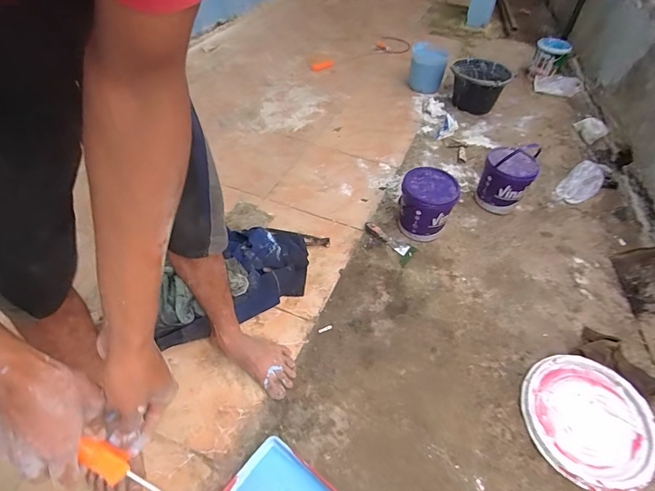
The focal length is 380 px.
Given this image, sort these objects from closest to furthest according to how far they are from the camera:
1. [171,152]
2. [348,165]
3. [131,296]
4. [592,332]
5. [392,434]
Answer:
1. [171,152]
2. [131,296]
3. [392,434]
4. [592,332]
5. [348,165]

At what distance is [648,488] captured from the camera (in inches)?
31.38

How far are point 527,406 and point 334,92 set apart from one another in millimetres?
1756

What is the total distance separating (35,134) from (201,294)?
42.1cm

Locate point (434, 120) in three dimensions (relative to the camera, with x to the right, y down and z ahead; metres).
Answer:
(0.539, -0.622, 1.841)

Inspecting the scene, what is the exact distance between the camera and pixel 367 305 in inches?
44.16

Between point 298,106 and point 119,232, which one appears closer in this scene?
point 119,232

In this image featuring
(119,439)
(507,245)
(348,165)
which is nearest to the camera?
(119,439)

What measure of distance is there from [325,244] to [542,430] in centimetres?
80.1

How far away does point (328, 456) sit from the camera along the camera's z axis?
85.1 cm

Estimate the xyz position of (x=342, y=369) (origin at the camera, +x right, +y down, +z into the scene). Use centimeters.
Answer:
(4.4, 32.7, 99.2)

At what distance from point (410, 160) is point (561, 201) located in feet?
2.11

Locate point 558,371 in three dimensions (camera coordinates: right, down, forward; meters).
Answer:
(0.618, 0.334, 0.960)

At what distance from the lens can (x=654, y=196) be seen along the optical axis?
4.358ft

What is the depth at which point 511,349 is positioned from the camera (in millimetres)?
1016

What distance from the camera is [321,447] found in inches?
34.00

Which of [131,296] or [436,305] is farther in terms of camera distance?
[436,305]

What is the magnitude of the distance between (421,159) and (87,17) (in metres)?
1.32

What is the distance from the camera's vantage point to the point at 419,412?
0.91 metres

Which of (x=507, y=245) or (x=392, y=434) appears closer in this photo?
(x=392, y=434)

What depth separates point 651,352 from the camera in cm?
101.6

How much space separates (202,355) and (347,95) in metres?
1.57

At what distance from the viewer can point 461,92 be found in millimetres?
1873
